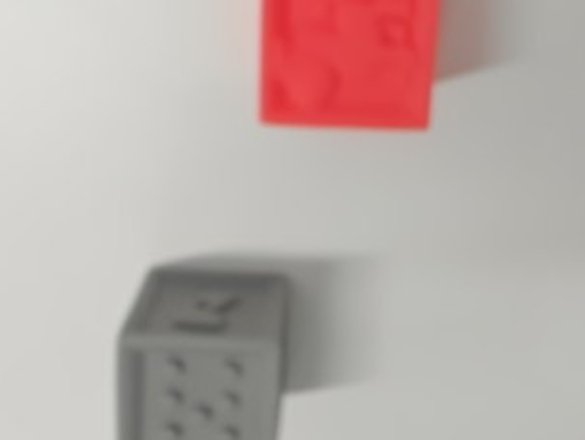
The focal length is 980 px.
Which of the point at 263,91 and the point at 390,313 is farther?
the point at 390,313

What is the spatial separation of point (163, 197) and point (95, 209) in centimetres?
2.6

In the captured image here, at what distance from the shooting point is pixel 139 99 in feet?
1.181

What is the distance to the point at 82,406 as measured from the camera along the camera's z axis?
16.15 inches

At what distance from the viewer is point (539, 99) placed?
35.0cm

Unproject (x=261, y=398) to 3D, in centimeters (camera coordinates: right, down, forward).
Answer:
(-1.0, 6.1, 34.5)

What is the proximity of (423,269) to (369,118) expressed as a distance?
0.094 m

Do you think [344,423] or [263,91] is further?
[344,423]

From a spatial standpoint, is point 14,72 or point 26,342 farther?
point 26,342

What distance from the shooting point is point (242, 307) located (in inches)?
14.28

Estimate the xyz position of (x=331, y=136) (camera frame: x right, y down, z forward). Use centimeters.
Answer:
(1.4, -3.1, 36.1)

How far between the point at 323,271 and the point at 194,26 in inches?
4.19

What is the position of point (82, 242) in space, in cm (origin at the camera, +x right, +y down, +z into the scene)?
(-8.0, 0.8, 38.3)

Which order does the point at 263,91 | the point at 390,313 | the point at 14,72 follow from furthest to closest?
1. the point at 390,313
2. the point at 14,72
3. the point at 263,91

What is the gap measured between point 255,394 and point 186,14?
13.5 cm

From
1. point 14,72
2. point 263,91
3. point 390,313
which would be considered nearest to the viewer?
point 263,91

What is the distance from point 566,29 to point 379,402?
166 millimetres

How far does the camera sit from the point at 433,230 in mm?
372

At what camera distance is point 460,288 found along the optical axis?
1.249ft

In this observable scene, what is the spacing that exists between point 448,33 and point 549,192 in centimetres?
7.2

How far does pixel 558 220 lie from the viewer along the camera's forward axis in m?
0.368

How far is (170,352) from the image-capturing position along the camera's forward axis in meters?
0.338

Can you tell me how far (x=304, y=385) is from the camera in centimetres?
40.1
